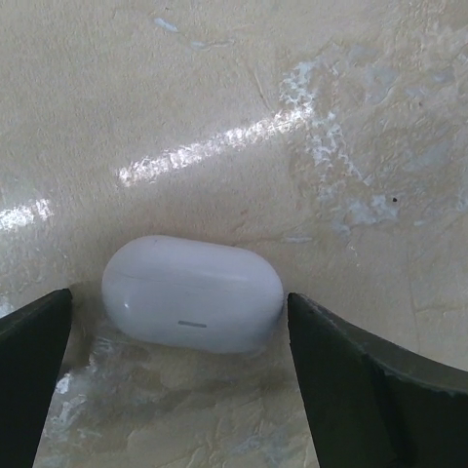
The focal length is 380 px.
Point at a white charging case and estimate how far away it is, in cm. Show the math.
Pixel: (175, 292)
Opposite edges: (102, 280), (282, 309)
Size in pixels = sqrt((282 - 102)^2 + (309 - 280)^2) = 182 px
True size ≈ 6.6 cm
Distance = focal length * true size / size in pixels = 380 * 6.6 / 182 = 13.8 cm
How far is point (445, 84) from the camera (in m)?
0.156
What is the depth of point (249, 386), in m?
0.161
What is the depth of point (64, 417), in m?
0.156
